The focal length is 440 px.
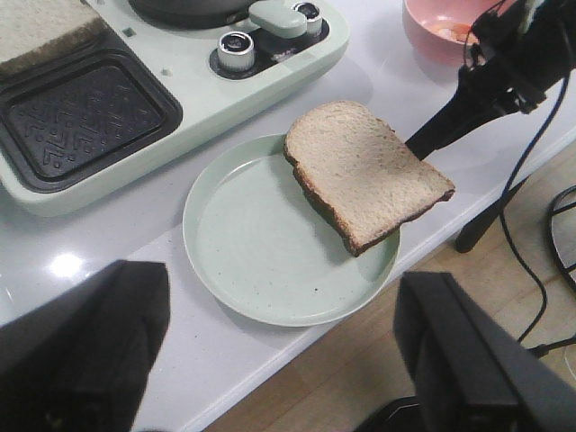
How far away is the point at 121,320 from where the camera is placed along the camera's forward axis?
0.086m

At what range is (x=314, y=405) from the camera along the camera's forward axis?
1035mm

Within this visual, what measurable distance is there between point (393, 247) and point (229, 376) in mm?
168

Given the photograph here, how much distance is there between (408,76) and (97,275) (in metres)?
0.475

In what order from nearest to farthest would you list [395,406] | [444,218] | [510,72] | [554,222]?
[510,72]
[444,218]
[395,406]
[554,222]

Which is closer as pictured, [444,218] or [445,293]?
[445,293]

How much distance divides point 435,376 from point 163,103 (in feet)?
1.134

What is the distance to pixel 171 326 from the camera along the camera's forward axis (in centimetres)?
34.2

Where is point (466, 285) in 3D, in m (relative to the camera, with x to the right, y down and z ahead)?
(0.490, 0.247, 1.223)

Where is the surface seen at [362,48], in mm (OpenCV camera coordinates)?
(88, -177, 530)

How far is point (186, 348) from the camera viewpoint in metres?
0.334

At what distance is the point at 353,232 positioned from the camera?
35.3 cm

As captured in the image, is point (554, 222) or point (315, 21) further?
point (554, 222)

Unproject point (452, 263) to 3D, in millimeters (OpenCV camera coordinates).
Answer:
(464, 190, 1257)

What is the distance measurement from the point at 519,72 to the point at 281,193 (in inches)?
8.35

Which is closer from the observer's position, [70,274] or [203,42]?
[70,274]

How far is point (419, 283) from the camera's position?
101 millimetres

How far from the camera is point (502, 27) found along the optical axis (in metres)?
0.310

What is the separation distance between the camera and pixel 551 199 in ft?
4.585

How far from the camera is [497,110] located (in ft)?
1.074

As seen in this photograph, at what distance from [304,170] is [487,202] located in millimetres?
184

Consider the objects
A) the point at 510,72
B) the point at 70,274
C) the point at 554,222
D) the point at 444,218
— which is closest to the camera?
the point at 510,72
